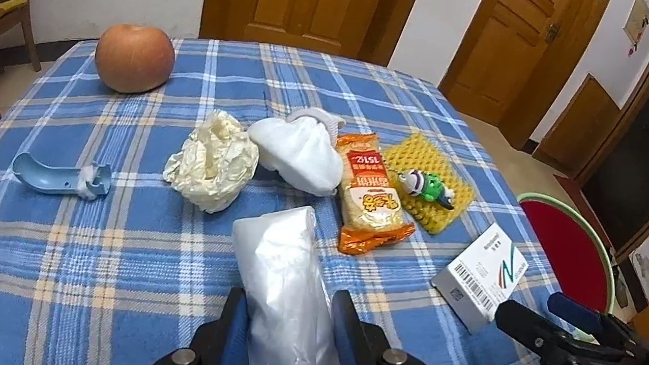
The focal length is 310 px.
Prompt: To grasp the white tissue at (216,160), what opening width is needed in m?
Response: 0.047 m

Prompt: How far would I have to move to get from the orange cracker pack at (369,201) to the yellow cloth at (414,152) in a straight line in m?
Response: 0.095 m

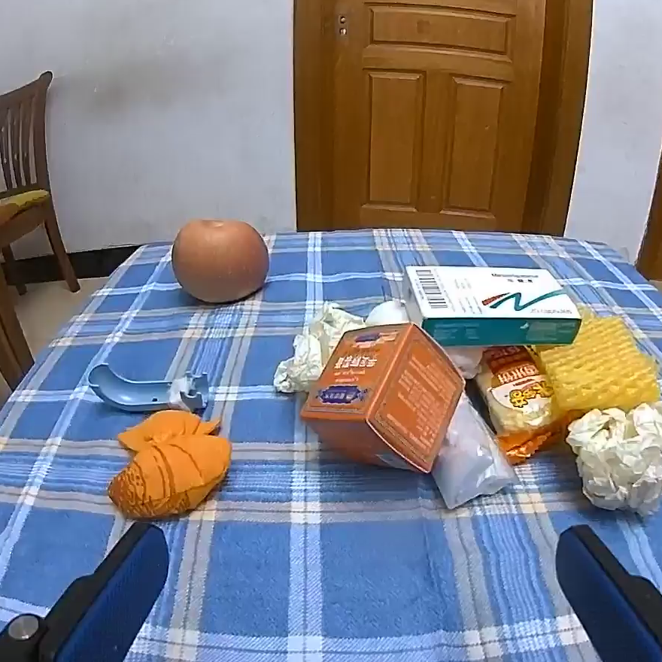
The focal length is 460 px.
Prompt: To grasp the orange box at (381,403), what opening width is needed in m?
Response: 0.059 m

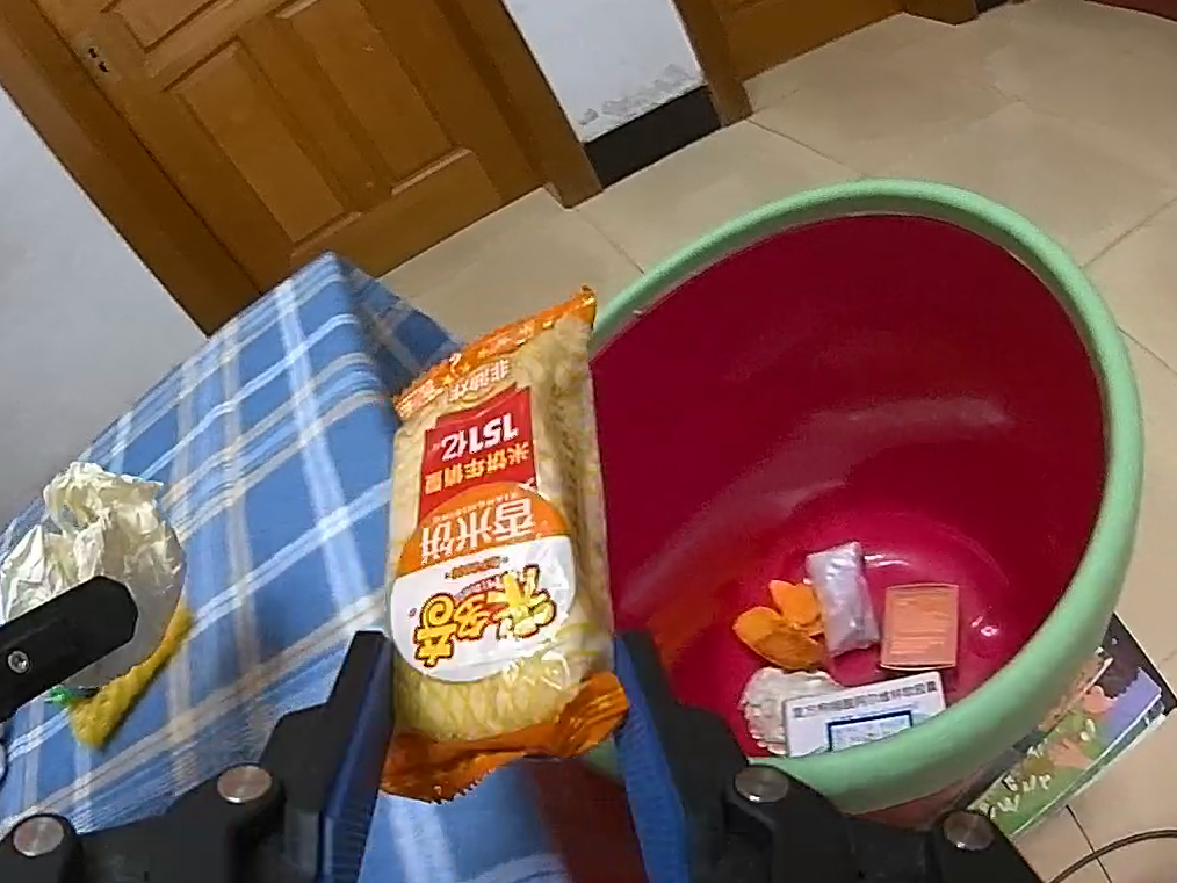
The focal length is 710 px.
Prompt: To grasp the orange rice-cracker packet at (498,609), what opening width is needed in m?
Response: 0.040 m

